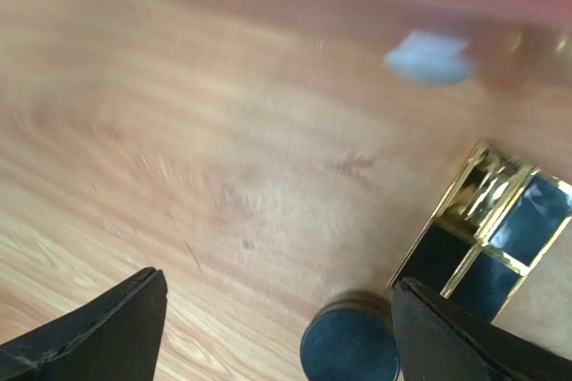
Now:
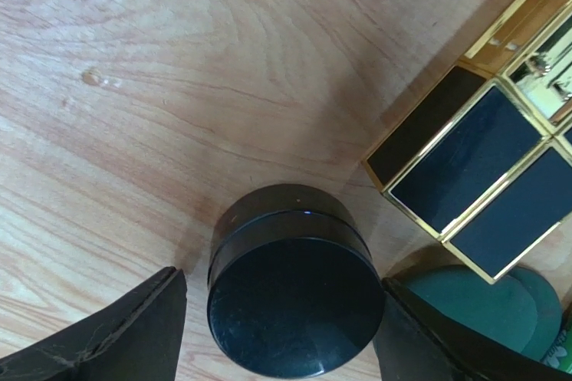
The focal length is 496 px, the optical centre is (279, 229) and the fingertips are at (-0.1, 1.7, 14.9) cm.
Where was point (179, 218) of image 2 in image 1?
[294, 316]
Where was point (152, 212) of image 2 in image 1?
[279, 313]
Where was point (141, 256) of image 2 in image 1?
[275, 340]
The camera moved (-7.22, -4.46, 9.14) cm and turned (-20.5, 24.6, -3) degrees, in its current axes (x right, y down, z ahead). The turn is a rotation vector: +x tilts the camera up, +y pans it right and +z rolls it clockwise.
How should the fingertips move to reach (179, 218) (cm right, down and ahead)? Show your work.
Match in image 1: (294, 316)
Lens distortion: small
Corrected for the turn = (294, 316) rotated by (20.5, -24.6, 3) degrees = (67, 128)
Parallax in x = 67 - 179 = -112 px
Pixels from centre = 67 - 279 = -212 px
Depth = (focal length · move right - pixels from centre · move ahead) / parallax = (496 · (-7.22) - (-212) · 9.14) / (-112) = (-3581.12 - (-1937.68)) / (-112) = -1643.44 / (-112) = 14.7 cm
Right of the camera = (x - centre x) · depth / focal length = (179 - 279) · 14.7 / 496 = -3.0 cm
Down from the camera = (y - centre y) · depth / focal length = (218 - 229) · 14.7 / 496 = -0.3 cm
From the fingertips = (right, down, depth) - fingertips = (-3.0, -0.3, 14.7) - (-0.1, 1.7, 14.9) = (-2.9, -2.0, -0.2) cm
Between the fingers? maybe
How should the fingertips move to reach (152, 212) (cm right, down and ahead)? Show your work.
Match in image 1: (279, 313)
Lens distortion: small
Corrected for the turn = (279, 313) rotated by (20.5, -24.6, 3) degrees = (49, 124)
Parallax in x = 49 - 152 = -103 px
Pixels from centre = 49 - 279 = -230 px
Depth = (focal length · move right - pixels from centre · move ahead) / parallax = (496 · (-7.22) - (-230) · 9.14) / (-103) = (-3581.12 - (-2102.2)) / (-103) = -1478.92 / (-103) = 14.4 cm
Right of the camera = (x - centre x) · depth / focal length = (152 - 279) · 14.4 / 496 = -3.7 cm
Down from the camera = (y - centre y) · depth / focal length = (212 - 229) · 14.4 / 496 = -0.5 cm
From the fingertips = (right, down, depth) - fingertips = (-3.7, -0.5, 14.4) - (-0.1, 1.7, 14.9) = (-3.6, -2.2, -0.5) cm
Between the fingers? no
